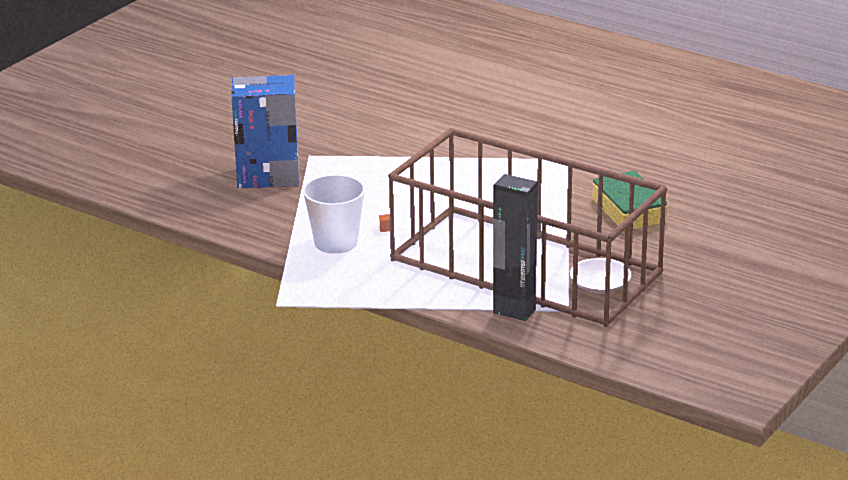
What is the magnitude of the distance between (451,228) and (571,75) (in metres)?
0.705

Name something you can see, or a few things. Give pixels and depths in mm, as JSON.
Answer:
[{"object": "bowl", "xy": [596, 275], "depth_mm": 3101}, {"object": "box", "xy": [515, 246], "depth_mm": 2953}]

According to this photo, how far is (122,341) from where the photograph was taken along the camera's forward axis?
4297mm

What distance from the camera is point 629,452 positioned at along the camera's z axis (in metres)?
3.950

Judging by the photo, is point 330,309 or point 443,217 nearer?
point 443,217

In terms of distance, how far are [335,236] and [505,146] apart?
277 mm

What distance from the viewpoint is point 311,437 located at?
13.137 ft

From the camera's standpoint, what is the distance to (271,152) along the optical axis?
3324 millimetres

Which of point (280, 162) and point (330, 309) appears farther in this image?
point (330, 309)

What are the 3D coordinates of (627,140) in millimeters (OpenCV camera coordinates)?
(323, -158, 3474)

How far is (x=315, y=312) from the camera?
14.374 ft

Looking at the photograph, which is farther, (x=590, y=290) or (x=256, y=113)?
(x=256, y=113)

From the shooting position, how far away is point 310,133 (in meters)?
3.510

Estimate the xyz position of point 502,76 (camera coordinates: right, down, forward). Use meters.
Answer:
(0.132, -0.275, 3.684)

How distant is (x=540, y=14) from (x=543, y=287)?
1.001 m

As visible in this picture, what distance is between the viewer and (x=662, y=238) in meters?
3.079

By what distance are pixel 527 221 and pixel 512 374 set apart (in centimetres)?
128.2

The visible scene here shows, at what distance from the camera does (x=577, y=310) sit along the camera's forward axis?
3.006 m
